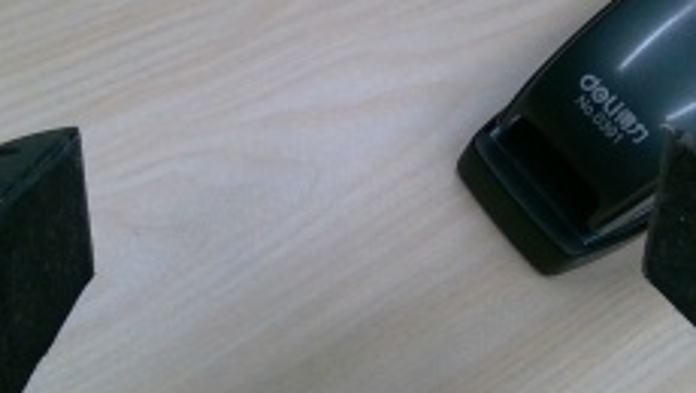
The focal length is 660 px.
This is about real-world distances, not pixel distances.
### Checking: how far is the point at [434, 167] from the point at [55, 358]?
Approx. 12.0 centimeters

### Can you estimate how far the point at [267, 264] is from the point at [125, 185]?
Approx. 4.9 centimeters

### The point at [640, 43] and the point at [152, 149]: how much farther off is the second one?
Approx. 4.0 centimeters

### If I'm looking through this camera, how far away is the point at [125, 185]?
Approx. 19.4 centimeters

